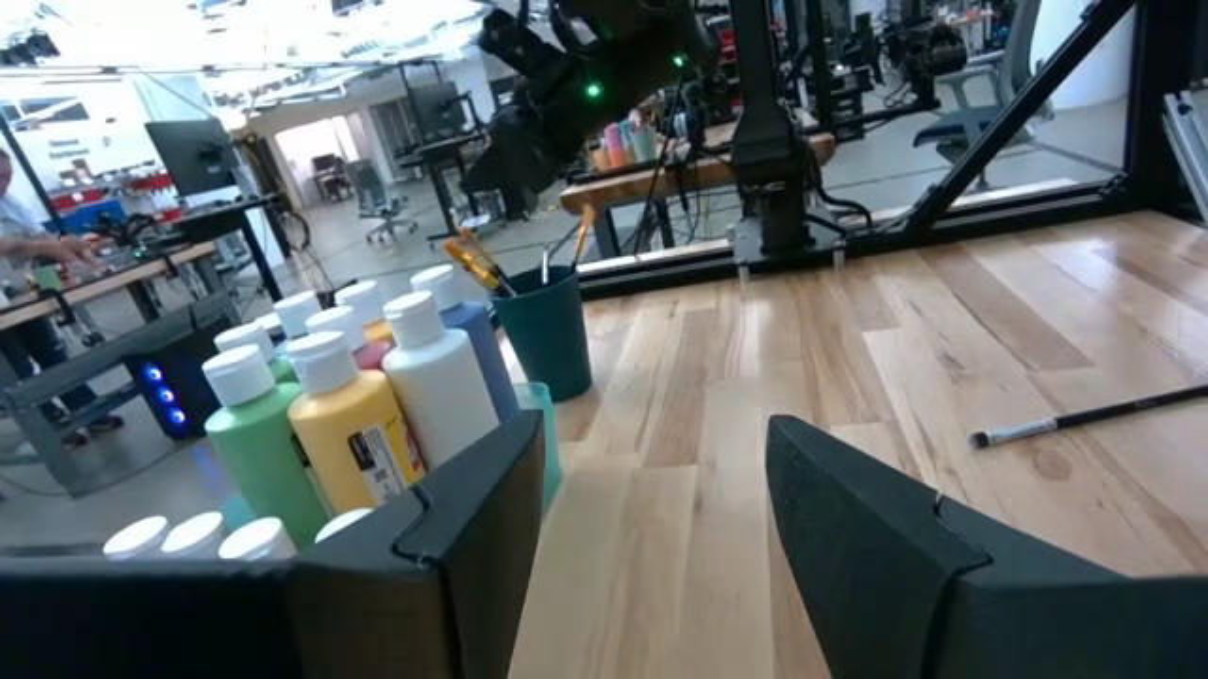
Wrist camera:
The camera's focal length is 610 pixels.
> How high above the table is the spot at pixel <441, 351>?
Around 0.120 metres
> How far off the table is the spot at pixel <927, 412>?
Around 0.000 metres
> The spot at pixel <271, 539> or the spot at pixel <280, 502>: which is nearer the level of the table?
The spot at pixel <280, 502>
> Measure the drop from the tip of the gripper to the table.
Around 0.165 metres
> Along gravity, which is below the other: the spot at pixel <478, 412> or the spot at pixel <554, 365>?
The spot at pixel <554, 365>
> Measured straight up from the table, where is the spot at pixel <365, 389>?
Around 0.121 metres
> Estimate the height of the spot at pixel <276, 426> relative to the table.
Around 0.114 metres
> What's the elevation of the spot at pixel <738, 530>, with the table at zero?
Around 0.000 metres
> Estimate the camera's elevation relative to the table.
Around 0.229 metres
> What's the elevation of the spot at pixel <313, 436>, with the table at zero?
Around 0.111 metres
